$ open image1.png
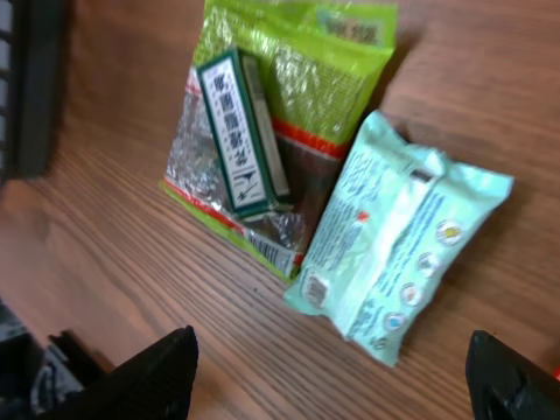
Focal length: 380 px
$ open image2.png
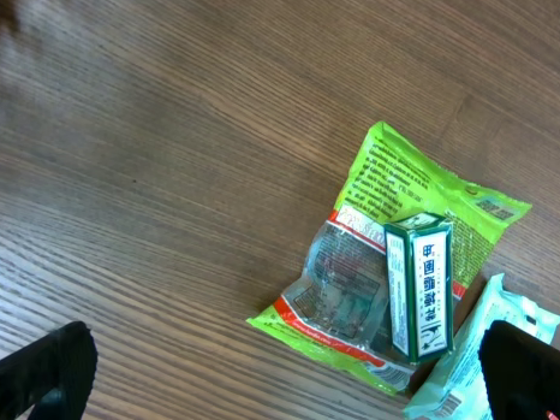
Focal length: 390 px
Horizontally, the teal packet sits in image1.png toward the right.
